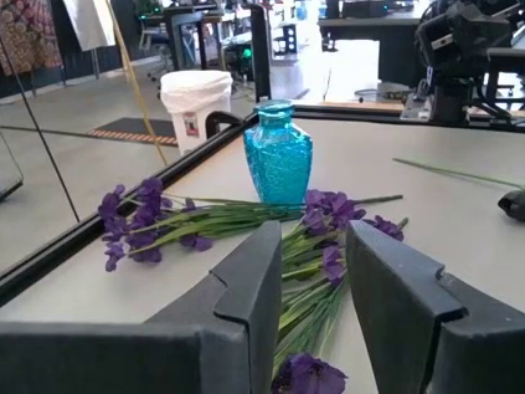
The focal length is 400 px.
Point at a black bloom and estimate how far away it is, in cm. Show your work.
Position in the image: (523, 203)
Edge pixels: (522, 190), (522, 221)
Span in the image = 221 - 190 = 31 px
True span ≈ 3.3 cm
Depth = focal length × true span / span in the image = 400 × 3.3 / 31 = 42.6 cm
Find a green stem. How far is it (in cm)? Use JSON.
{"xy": [412, 163], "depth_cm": 58.5}
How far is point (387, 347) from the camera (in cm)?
7.7
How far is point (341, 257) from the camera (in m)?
0.358
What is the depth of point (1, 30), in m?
4.535
